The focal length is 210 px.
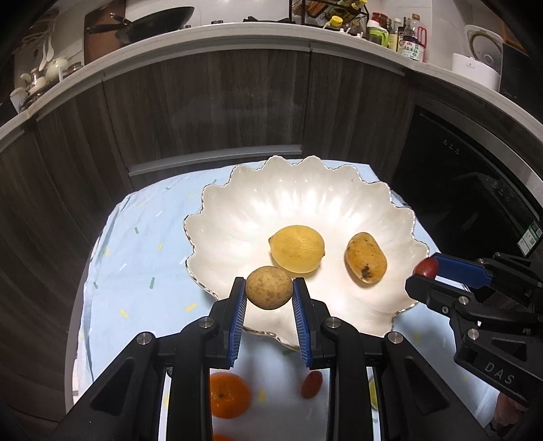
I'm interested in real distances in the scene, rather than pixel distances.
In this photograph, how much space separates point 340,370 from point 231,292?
0.218 ft

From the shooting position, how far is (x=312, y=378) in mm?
156

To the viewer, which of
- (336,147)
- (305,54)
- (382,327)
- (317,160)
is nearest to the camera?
(382,327)

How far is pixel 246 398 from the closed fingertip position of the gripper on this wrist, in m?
0.109

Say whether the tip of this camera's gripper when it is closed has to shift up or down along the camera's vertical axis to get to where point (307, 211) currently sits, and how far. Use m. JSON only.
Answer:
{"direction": "up", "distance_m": 0.065}

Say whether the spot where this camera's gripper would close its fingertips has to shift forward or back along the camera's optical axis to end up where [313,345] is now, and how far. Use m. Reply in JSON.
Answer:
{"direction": "back", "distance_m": 0.062}

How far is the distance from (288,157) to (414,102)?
1.674 feet

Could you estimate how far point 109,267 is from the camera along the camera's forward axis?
0.767ft

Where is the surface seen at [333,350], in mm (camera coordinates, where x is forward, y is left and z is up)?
(65, -24, -44)

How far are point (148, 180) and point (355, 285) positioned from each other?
66.0cm

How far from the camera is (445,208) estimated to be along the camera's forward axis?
0.486 meters

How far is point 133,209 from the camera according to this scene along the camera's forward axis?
320mm

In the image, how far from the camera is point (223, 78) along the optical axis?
1.403ft

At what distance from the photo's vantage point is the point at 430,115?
1.441 ft

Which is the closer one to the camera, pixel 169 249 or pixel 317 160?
pixel 169 249

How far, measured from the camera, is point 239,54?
38.5 cm

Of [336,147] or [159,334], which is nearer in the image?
[159,334]

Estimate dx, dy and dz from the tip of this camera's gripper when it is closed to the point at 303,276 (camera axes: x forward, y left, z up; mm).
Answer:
(111, -41, -19)

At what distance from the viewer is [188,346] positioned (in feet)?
0.206

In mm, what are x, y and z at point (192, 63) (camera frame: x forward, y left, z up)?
(378, 193, 424)

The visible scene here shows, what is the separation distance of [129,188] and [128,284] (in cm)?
52.5

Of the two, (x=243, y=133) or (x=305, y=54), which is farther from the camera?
(x=243, y=133)

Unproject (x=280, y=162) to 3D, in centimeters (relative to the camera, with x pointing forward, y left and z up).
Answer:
(31.2, -1.8, 10.6)

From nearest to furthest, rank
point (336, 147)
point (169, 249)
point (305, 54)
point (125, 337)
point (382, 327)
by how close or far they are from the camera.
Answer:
point (382, 327) → point (125, 337) → point (169, 249) → point (305, 54) → point (336, 147)

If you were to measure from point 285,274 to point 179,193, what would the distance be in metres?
0.308

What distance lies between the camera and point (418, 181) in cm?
58.5

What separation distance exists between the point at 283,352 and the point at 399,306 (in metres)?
0.124
